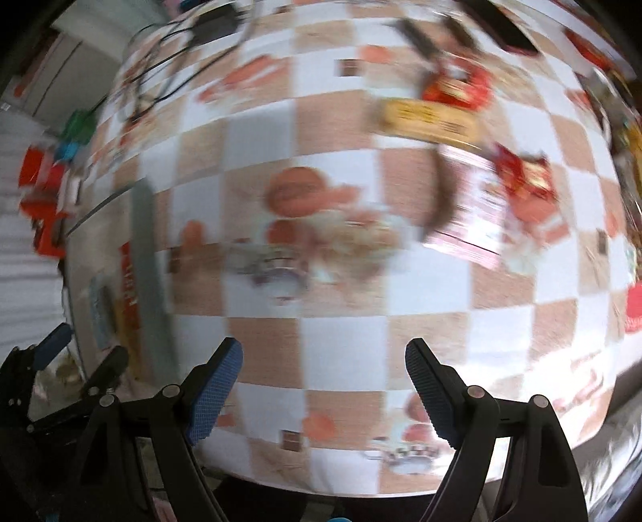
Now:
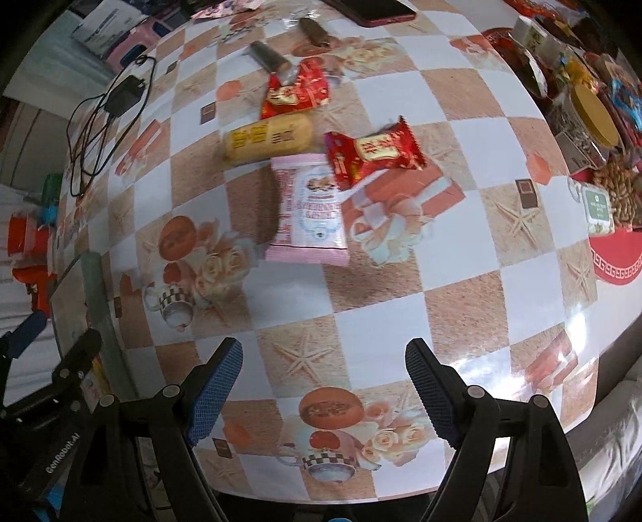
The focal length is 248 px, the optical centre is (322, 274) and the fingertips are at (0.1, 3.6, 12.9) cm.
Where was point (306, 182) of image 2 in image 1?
[480, 182]
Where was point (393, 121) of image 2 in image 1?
[535, 153]
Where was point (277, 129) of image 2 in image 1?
[450, 118]
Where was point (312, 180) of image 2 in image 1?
[487, 184]
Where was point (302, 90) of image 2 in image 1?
[474, 92]
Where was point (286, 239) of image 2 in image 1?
[460, 231]
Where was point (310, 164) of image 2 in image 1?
[481, 166]
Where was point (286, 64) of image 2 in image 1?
[440, 55]
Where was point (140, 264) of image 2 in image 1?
[226, 213]
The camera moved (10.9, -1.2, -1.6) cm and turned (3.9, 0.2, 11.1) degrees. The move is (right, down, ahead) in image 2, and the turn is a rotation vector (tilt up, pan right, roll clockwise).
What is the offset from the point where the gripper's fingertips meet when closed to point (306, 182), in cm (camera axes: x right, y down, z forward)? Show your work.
Match in image 1: (480, 182)
Lens distortion: too large to triangulate
Estimated depth ≈ 16.5 cm
Right of the camera ≈ -1.1 cm
Down from the camera ≈ -6.4 cm
From the fingertips = (right, down, depth) − fingertips = (-1.1, -6.4, 16.5) − (0.1, 3.6, 12.9) = (-1.2, -10.0, 3.6) cm
Between the fingers? no
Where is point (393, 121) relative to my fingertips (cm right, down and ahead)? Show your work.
Match in image 1: (535, 153)
Lens distortion: too large to triangulate
Estimated depth ≈ 17.1 cm
Right of the camera ≈ 5.8 cm
Down from the camera ≈ -12.6 cm
From the fingertips = (right, down, depth) − fingertips = (5.8, -12.6, 17.1) − (0.1, 3.6, 12.9) = (5.7, -16.2, 4.2) cm
Between the fingers? no
